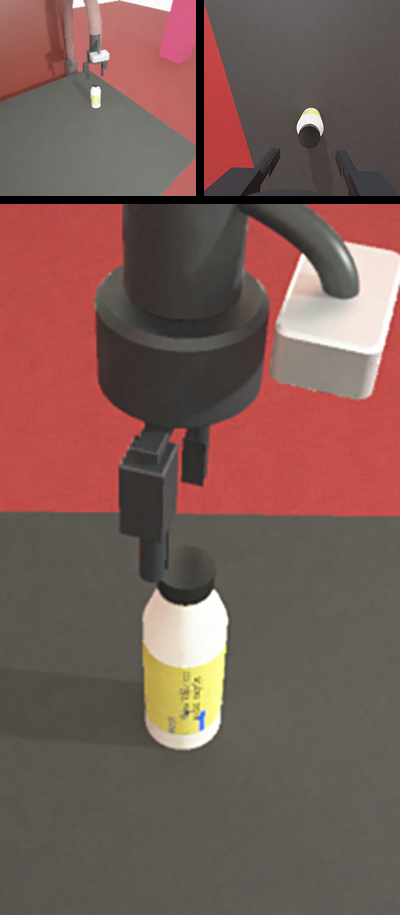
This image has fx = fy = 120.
the spot at [303, 2] distance to camera - 27.7 cm
the spot at [323, 176] / the bottle near [310, 130] distance - 21.2 cm
the bottle near [310, 130] depth value - 15.1 cm
